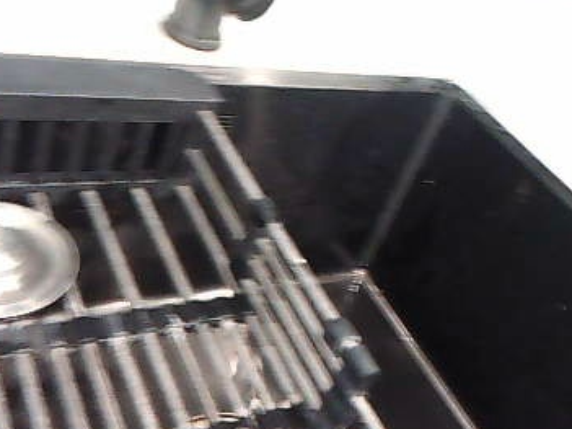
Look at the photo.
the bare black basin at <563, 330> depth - 21.1 inches
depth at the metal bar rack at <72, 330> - 15.5 inches
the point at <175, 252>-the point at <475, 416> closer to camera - The point at <175, 252>
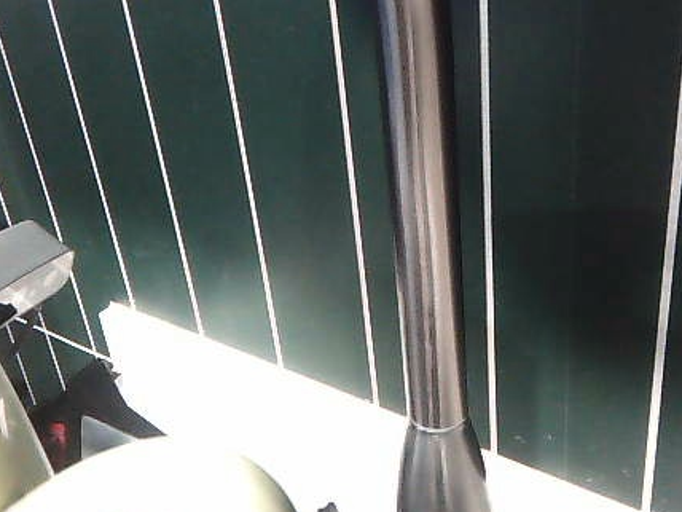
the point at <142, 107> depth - 18.8 inches
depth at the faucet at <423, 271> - 10.3 inches
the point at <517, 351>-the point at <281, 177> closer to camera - The point at <517, 351>
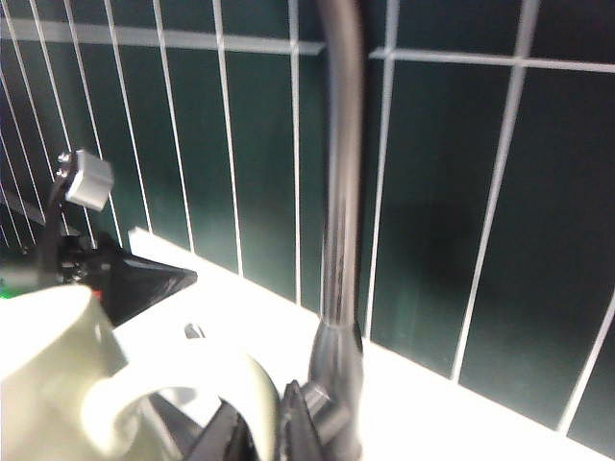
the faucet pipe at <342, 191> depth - 9.7 inches
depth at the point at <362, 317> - 15.3 inches
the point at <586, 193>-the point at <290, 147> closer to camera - The point at <586, 193>
